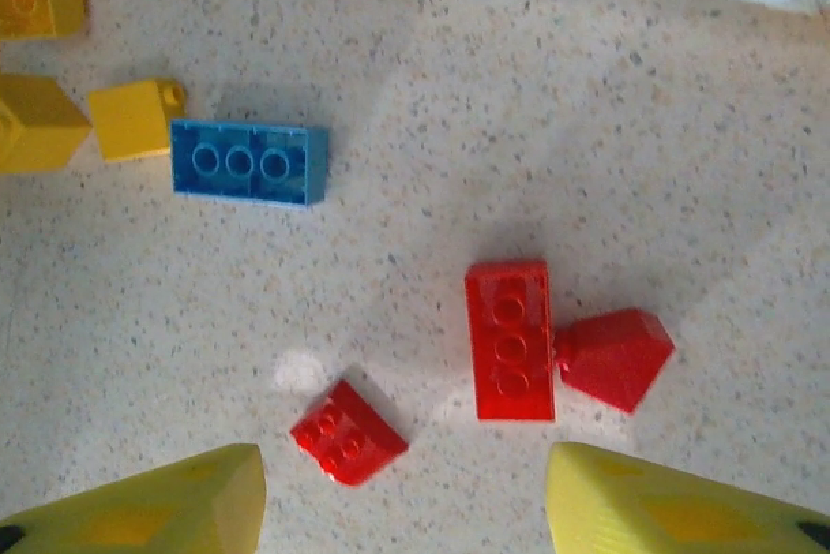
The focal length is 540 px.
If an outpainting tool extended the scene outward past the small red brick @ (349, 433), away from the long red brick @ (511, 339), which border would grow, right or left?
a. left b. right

a

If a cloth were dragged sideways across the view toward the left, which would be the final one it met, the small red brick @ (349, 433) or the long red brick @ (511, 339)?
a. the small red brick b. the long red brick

a

